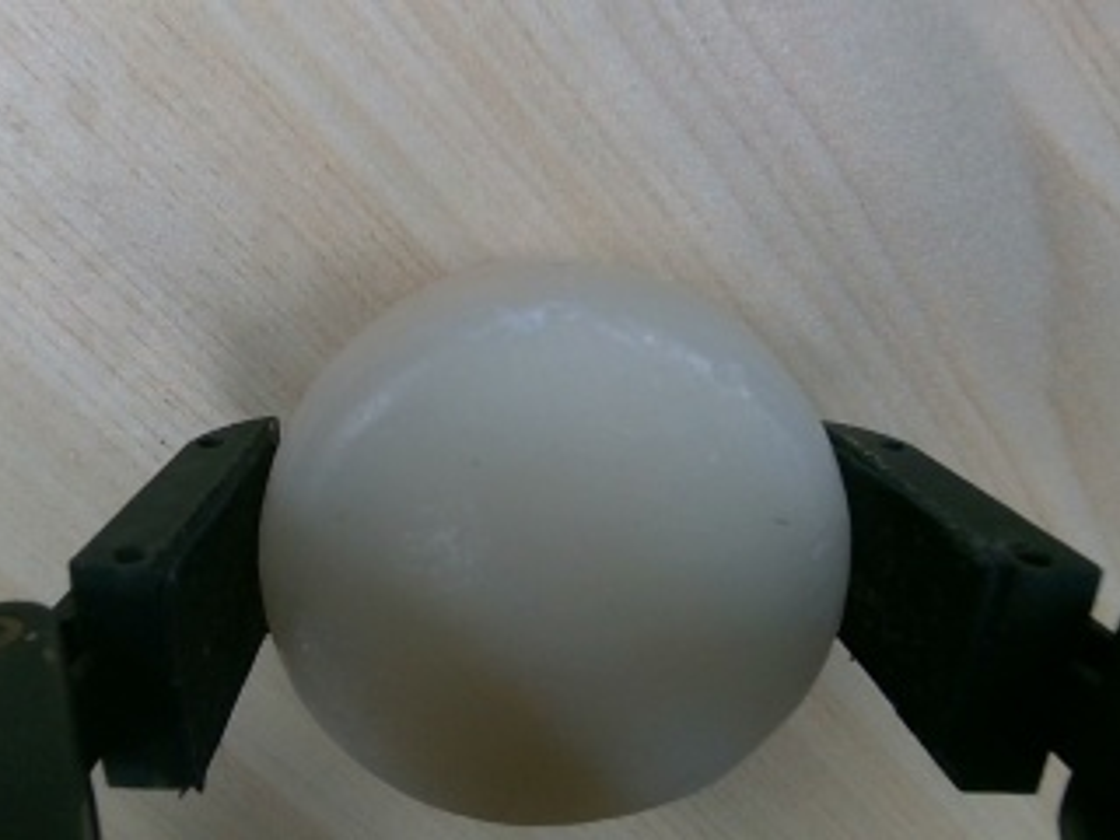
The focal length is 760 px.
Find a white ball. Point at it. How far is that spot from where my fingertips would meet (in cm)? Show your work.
Where the fingertips would meet: at (534, 478), depth: about 11.2 cm
White ball: at (554, 526), depth: about 7.6 cm
Ahead = object depth - fingertip depth = 7.6 - 11.2 = -3.6 cm
Right of the fingertips: about -0.1 cm
Down from the fingertips: about 0.2 cm
Total distance = sqrt(ahead^2 + right^2 + down^2) = sqrt((-3.6)^2 + (-0.1)^2 + 0.2^2) = 3.6 cm
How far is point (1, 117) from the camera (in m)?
0.097
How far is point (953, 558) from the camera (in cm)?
7.1
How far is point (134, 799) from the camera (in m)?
0.126
